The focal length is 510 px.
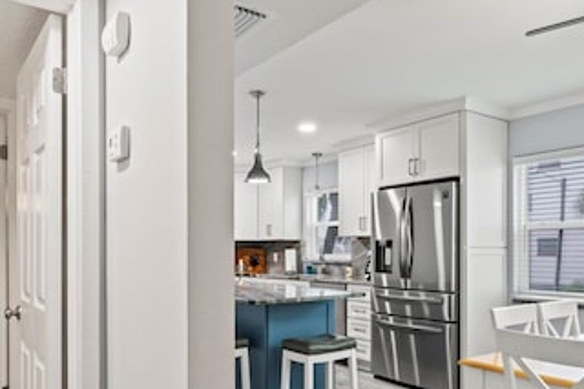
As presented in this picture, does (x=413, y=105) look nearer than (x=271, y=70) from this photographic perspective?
No

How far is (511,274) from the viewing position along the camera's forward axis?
4.41 m

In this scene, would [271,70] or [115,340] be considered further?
[271,70]

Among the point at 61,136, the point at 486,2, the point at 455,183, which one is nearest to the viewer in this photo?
the point at 61,136

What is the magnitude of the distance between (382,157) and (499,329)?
3.12 m

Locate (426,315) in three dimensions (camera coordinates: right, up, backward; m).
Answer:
(1.16, -1.06, -4.31)

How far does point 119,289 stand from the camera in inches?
60.6

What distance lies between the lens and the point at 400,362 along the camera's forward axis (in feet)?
14.6

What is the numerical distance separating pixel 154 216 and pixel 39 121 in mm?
1011

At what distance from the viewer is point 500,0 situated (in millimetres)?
2636

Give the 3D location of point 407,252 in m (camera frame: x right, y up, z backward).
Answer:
(1.03, -0.54, -4.51)

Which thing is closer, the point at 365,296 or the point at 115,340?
the point at 115,340

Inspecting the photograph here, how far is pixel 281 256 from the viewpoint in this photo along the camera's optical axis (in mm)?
7351

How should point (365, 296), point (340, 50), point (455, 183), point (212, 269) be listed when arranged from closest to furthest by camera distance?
point (212, 269) < point (340, 50) < point (455, 183) < point (365, 296)

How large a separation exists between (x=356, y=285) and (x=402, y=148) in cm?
157

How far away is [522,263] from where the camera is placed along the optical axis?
4.37m

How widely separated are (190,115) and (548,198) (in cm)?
393

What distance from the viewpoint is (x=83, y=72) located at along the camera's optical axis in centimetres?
178

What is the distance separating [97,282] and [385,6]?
1.96 metres

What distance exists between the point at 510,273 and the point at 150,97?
12.9ft

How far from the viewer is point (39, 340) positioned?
1898mm

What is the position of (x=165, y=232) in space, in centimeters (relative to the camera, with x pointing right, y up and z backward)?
(-31, -10, -124)

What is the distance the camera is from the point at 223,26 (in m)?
1.23
